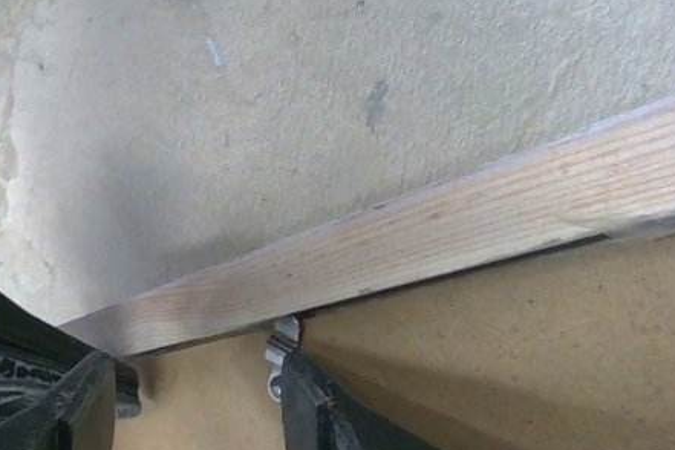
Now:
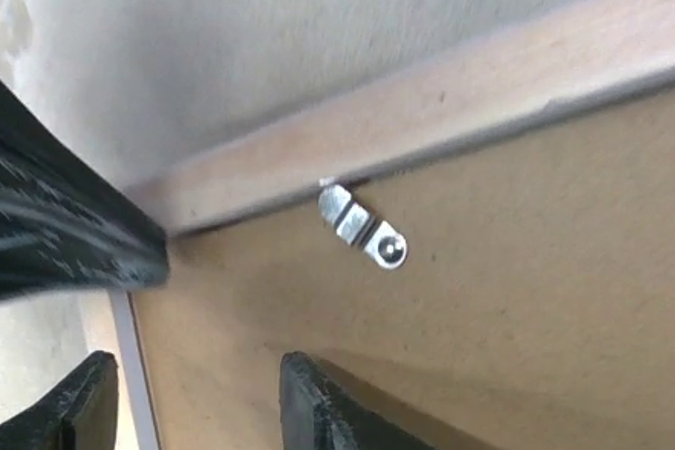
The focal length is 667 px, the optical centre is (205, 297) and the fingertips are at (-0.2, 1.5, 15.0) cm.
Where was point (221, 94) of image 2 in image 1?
[158, 230]
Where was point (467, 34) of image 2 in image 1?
[329, 203]
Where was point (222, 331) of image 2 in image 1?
[178, 443]
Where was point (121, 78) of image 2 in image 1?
[86, 208]
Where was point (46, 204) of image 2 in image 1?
[22, 379]
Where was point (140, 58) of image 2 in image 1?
[99, 193]
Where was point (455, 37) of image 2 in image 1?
[322, 203]
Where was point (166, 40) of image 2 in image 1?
[116, 179]
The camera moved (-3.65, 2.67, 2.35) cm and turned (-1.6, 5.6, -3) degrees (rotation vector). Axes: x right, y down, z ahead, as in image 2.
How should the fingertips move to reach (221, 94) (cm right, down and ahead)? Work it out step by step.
Same point in image 1: (158, 230)
Lens distortion: small
Corrected for the turn = (158, 230) rotated by (1.6, -5.6, 3) degrees = (96, 206)
Parallax in x = 96 - 221 = -125 px
Pixels from centre = 96 - 205 = -109 px
Depth = (focal length * move right - pixels from centre * move ahead) / parallax = (667 * (-3.65) - (-109) * 2.35) / (-125) = (-2434.55 - (-256.15)) / (-125) = -2178.4 / (-125) = 17.4 cm
Right of the camera = (x - centre x) * depth / focal length = (221 - 205) * 17.4 / 667 = 0.4 cm
Down from the camera = (y - centre y) * depth / focal length = (94 - 297) * 17.4 / 667 = -5.3 cm
From the fingertips = (right, down, depth) - fingertips = (0.4, -5.3, 17.4) - (-0.2, 1.5, 15.0) = (0.6, -6.8, 2.4) cm
Between the fingers? no
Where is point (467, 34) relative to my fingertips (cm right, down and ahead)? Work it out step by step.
Same point in image 1: (329, 203)
Lens distortion: small
Corrected for the turn = (329, 203) rotated by (1.6, -5.6, 3) degrees = (268, 190)
Parallax in x = 268 - 467 = -199 px
Pixels from centre = 268 - 205 = 63 px
Depth = (focal length * move right - pixels from centre * move ahead) / parallax = (667 * (-3.65) - 63 * 2.35) / (-199) = (-2434.55 - 148.05) / (-199) = -2582.6 / (-199) = 13.0 cm
Right of the camera = (x - centre x) * depth / focal length = (467 - 205) * 13.0 / 667 = 5.1 cm
Down from the camera = (y - centre y) * depth / focal length = (34 - 297) * 13.0 / 667 = -5.1 cm
From the fingertips = (right, down, depth) - fingertips = (5.1, -5.1, 13.0) - (-0.2, 1.5, 15.0) = (5.3, -6.6, -2.0) cm
Between the fingers? no
